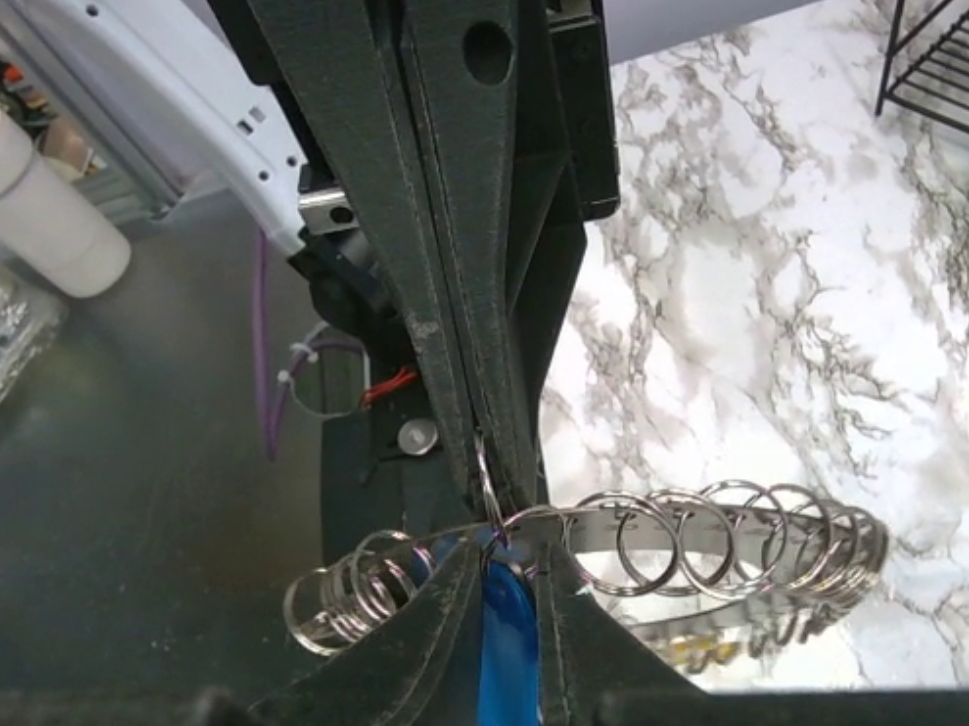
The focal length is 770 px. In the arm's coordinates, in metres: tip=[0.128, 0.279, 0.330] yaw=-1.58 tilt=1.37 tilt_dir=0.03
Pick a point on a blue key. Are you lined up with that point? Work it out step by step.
Blue key: at (507, 713)
Where the gripper would land, going straight down: (510, 559)
Offset right in the image ≈ -0.003 m
Offset up in the image ≈ -0.027 m
Image right, in the arm's axes = (cos(yaw), sin(yaw)) = (cos(-1.58), sin(-1.58)) = (-0.009, -1.000)
Image up, in the arm's axes = (-sin(yaw), cos(yaw)) = (1.000, -0.009)
Move = offset right * image right + offset up * image up = -0.003 * (-0.009, -1.000) + (-0.027) * (1.000, -0.009) = (-0.027, 0.003) m
Target = tip + move = (0.128, 0.279) + (-0.027, 0.003) = (0.101, 0.282) m
Distance to move = sqrt((-0.027)^2 + 0.003^2) = 0.027 m
Lined up (within 0.02 m)? 0.027 >= 0.02, so no
